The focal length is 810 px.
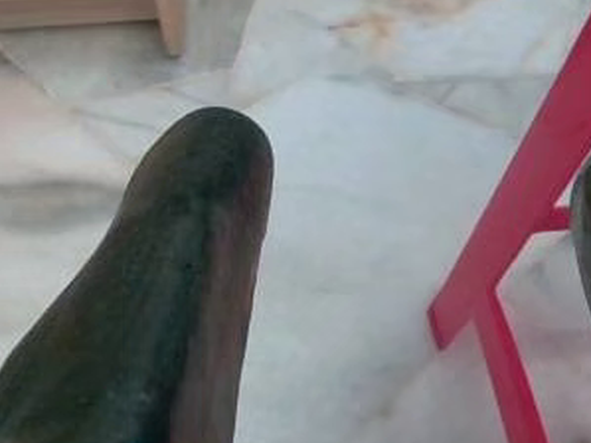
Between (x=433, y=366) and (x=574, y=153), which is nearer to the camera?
(x=574, y=153)

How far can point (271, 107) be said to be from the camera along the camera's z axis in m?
0.82

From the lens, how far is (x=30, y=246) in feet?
2.40

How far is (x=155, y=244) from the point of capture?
0.235ft

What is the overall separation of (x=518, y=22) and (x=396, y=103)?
0.647 feet

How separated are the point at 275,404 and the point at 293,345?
0.05 meters

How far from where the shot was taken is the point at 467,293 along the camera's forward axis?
583 mm

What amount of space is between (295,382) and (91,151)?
0.31 metres

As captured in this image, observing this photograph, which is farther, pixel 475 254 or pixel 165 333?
pixel 475 254

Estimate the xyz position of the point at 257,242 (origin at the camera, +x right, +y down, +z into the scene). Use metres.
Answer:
(-0.005, 0.002, 0.101)

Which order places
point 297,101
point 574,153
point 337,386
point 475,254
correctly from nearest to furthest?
point 574,153
point 475,254
point 337,386
point 297,101

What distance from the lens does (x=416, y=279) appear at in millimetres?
699

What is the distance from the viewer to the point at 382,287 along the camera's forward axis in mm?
695

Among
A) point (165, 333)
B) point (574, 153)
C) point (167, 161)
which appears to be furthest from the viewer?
point (574, 153)

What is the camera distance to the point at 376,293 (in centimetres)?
69.3

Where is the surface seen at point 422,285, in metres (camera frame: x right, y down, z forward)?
(0.109, 0.055, 0.694)

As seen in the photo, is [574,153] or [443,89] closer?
[574,153]

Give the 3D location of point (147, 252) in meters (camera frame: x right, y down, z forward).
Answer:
(-0.013, 0.003, 0.071)

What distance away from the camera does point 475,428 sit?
2.047ft

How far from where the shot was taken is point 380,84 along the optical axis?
83.5 cm

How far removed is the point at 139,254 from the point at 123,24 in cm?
86.2

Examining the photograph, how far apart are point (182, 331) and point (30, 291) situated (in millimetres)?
677

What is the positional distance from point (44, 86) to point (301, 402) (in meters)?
0.43
